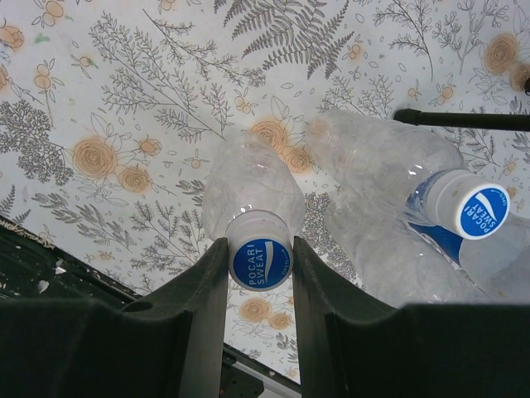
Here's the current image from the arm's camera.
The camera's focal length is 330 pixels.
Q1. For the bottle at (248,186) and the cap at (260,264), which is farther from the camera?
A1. bottle

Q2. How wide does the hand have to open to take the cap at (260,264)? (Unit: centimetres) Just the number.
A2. 2.6

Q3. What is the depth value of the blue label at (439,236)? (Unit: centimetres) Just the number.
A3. 27.5

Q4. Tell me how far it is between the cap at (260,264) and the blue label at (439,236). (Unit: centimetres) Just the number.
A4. 20.5

